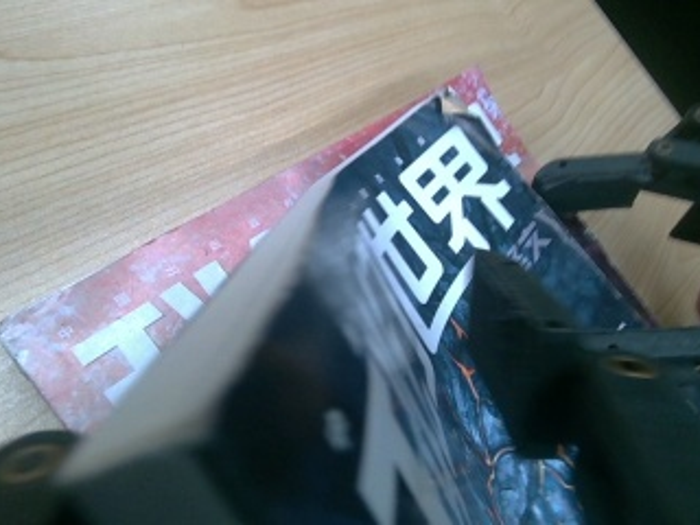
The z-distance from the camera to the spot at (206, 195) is 155 millimeters.
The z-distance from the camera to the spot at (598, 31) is 339 millimeters.
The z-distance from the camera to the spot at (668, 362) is 137 millimeters.
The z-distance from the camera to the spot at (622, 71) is 335 millimeters.
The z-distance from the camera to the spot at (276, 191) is 137 millimeters.
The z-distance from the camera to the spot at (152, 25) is 167 millimeters.
